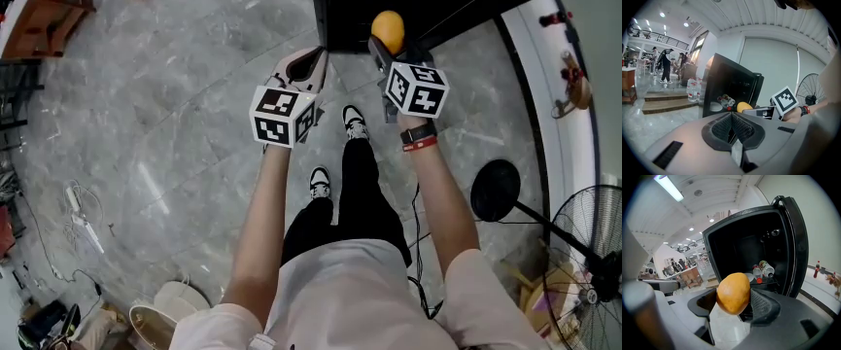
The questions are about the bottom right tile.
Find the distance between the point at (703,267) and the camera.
Roughly 3552 mm
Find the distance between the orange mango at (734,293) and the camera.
Roughly 89 mm
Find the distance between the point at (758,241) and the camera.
Roughly 427 mm
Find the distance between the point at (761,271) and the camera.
Roughly 355 mm
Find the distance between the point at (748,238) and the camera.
Roughly 444 mm
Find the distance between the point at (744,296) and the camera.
Roughly 92 mm
